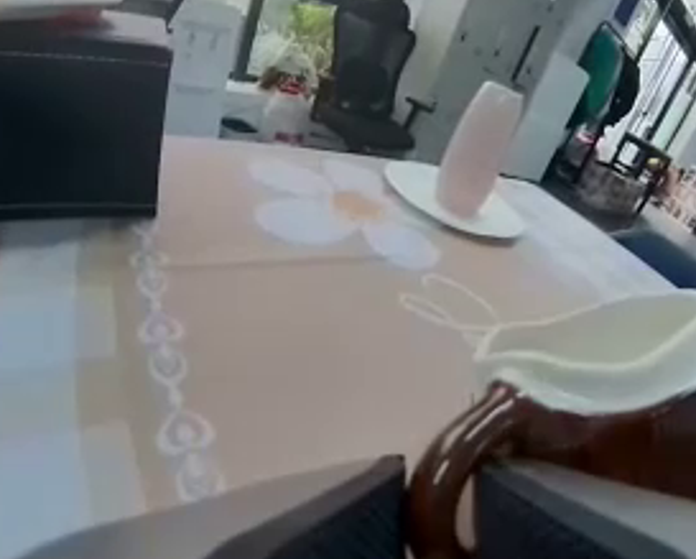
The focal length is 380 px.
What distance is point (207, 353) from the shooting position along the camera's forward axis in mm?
164

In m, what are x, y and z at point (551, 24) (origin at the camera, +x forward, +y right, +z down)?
(2.013, 1.273, -1.728)

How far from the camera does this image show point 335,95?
7.064 ft

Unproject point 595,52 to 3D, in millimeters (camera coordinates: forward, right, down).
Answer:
(2347, 1877, -1847)

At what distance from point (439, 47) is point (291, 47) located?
907mm

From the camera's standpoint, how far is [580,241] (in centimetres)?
41.6

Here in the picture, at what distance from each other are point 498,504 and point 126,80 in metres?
0.235

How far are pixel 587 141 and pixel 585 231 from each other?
10.933 ft

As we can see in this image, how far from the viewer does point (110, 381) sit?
141mm

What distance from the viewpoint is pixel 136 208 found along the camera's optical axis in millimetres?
221

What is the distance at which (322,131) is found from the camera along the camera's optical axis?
2170mm

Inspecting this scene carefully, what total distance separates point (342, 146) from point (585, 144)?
2.392 meters

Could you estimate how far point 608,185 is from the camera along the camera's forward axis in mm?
2641

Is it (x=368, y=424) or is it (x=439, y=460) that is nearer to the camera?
(x=439, y=460)

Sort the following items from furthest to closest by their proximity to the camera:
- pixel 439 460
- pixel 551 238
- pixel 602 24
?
pixel 602 24, pixel 551 238, pixel 439 460

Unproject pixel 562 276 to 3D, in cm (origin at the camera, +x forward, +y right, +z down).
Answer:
(31.7, 19.6, -0.2)

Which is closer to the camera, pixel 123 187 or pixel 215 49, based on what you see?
pixel 123 187

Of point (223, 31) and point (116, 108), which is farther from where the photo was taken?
point (223, 31)

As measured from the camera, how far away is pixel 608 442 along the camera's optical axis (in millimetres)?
91

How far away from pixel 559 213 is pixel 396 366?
43.7 cm

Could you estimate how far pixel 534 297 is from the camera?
272 mm

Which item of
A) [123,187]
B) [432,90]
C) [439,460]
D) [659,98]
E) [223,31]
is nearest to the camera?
[439,460]

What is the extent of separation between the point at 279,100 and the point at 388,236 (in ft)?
6.661
